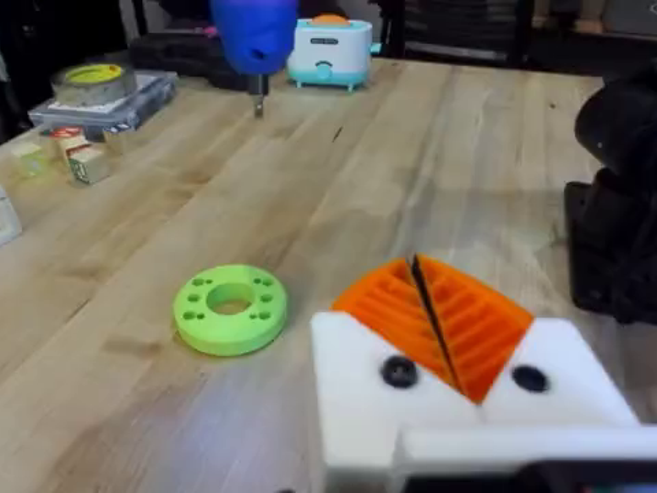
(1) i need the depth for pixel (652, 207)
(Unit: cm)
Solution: Somewhere near 40.4 cm.
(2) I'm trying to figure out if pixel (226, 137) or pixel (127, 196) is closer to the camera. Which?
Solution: Looks like pixel (127, 196).
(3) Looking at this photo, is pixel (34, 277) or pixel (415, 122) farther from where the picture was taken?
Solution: Pixel (415, 122) is further away.
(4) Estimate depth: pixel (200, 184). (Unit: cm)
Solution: Its depth is about 56.3 cm.
